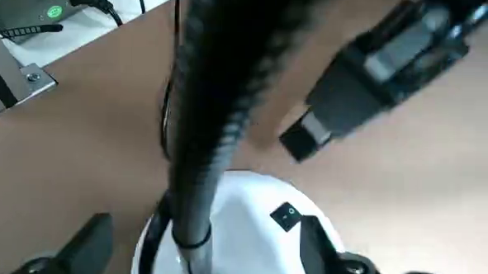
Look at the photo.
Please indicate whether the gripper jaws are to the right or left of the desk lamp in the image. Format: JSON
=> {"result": "left"}
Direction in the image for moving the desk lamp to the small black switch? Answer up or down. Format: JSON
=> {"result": "up"}
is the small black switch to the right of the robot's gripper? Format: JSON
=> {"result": true}
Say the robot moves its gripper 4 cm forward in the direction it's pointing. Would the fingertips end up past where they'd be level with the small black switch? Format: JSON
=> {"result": false}
